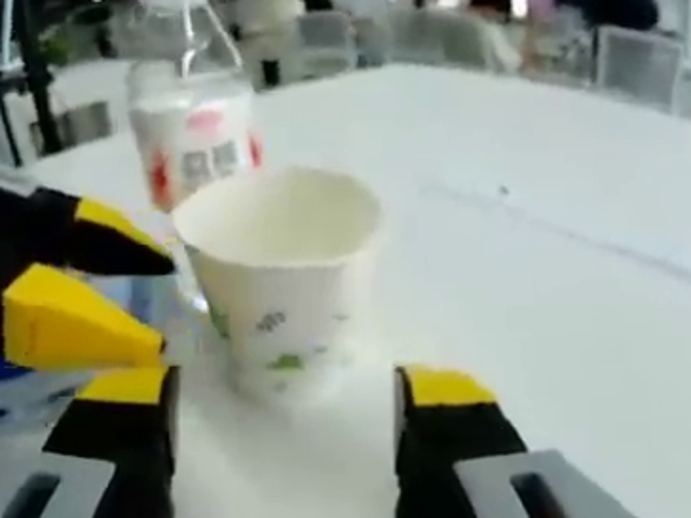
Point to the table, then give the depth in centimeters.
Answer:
(602, 355), 16.9 centimeters

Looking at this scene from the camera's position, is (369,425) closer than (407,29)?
Yes

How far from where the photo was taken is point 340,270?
0.380 ft

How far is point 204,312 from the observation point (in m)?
0.207

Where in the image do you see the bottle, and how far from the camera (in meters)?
(190, 109), 0.143 meters

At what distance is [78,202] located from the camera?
13.6cm

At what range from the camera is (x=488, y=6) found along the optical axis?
180.8cm

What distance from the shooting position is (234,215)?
0.489ft

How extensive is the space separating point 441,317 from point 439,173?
18.7 centimetres

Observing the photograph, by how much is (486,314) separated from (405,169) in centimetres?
19.5

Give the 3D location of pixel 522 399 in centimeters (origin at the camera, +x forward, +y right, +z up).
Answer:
(15.7, 7.8, -6.3)

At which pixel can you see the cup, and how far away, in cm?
(280,279), 11.3 cm

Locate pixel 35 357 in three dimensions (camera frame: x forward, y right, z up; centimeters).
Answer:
(8.6, -8.5, -3.2)

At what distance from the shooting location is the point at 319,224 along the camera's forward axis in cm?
14.8

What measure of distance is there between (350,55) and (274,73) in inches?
67.80

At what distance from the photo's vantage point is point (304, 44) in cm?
297.4

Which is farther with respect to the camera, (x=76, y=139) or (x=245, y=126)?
(x=76, y=139)

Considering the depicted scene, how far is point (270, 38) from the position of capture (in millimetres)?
4139

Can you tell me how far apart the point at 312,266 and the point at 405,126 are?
1.347 feet

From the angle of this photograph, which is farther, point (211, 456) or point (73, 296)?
point (211, 456)
